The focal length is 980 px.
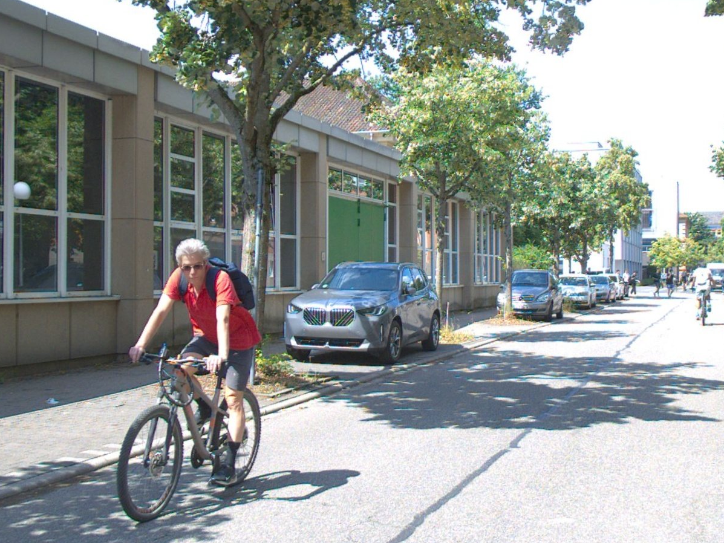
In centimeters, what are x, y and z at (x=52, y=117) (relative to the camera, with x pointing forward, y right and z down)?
(1693, -529, -252)

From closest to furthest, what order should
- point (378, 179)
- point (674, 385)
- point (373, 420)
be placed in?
point (373, 420) → point (674, 385) → point (378, 179)

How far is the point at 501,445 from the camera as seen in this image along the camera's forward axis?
28.2 ft

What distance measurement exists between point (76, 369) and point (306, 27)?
6379 mm

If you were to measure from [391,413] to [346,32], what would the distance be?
4.44 meters

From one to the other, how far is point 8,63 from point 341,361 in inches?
270

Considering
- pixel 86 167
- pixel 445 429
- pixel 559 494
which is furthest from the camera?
pixel 86 167

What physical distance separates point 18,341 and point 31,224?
3.17 meters

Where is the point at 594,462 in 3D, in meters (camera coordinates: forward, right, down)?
(7.78, 1.87, 1.46)

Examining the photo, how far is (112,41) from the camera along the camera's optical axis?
14.9 metres

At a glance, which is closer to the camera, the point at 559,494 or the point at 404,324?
the point at 559,494

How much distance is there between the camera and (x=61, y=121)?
583 inches

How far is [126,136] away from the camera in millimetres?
15869

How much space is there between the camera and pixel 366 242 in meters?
27.7

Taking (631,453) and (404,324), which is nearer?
(631,453)

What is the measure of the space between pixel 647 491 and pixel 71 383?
28.0 ft

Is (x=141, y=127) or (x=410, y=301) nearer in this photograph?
(x=141, y=127)

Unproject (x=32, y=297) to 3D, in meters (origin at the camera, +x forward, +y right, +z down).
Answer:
(14.25, -4.74, 0.36)

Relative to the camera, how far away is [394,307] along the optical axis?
16.5 meters

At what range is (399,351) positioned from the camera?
16.6 metres

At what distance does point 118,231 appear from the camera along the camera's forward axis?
1590 centimetres

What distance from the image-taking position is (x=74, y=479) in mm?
7681

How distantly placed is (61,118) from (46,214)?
144cm
